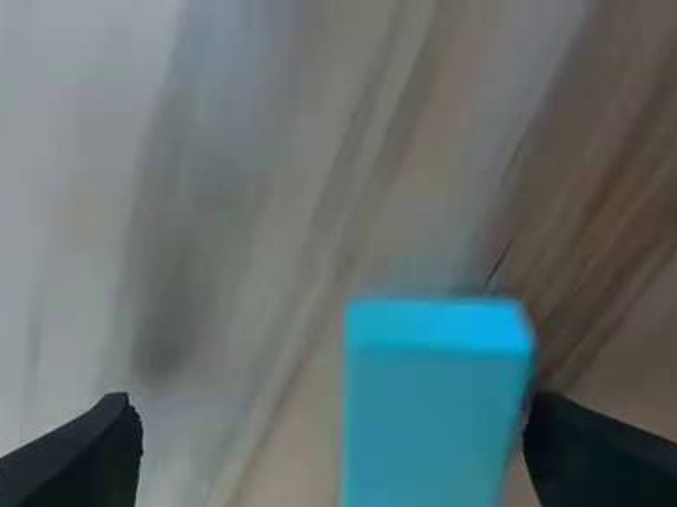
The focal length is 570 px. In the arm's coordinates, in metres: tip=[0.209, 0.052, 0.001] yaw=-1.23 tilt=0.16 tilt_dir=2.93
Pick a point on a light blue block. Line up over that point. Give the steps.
Light blue block: pixel (432, 435)
Spot straight below the gripper: (332, 421)
Offset right in the picture ~ 0.017 m
Offset up in the picture ~ 0.006 m (as if seen from straight overhead; perspective puts the point's pixel below the landing spot)
Picture right, in the arm's axes = (cos(yaw), sin(yaw)) = (cos(-1.23), sin(-1.23)) = (0.334, -0.942)
Picture up, in the arm's axes = (-sin(yaw), cos(yaw)) = (0.942, 0.334)
Move = offset right * picture right + offset up * picture up = 0.017 * (0.334, -0.942) + 0.006 * (0.942, 0.334) = (0.011, -0.014) m
Target = tip + move = (0.209, 0.052) + (0.011, -0.014) = (0.220, 0.038) m
Distance to move = sqrt(0.011**2 + (-0.014)**2) = 0.018 m
Already lined up (within 0.02 m)? 0.018 < 0.02, so yes
